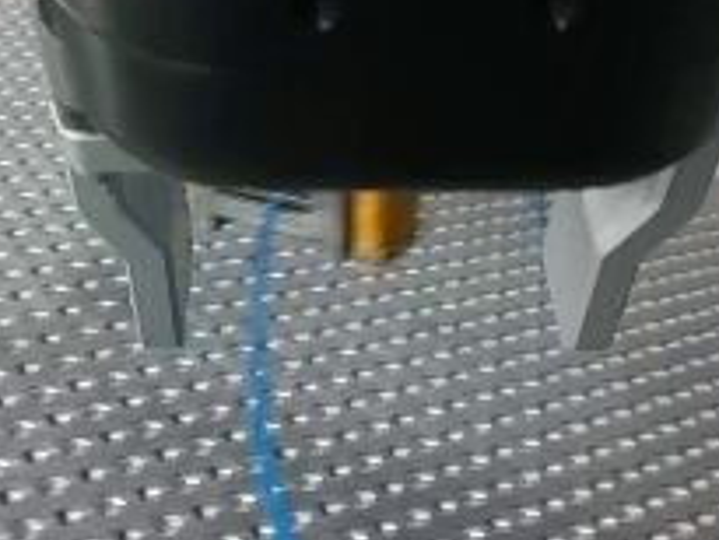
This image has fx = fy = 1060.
the surface at (471, 408) range from camera	0.444 metres
the surface at (682, 324) distance from viewpoint	0.548 metres
larger camera distance the surface at (194, 362) or the surface at (205, 61)	the surface at (194, 362)
estimated depth of the surface at (331, 149)	0.097 metres
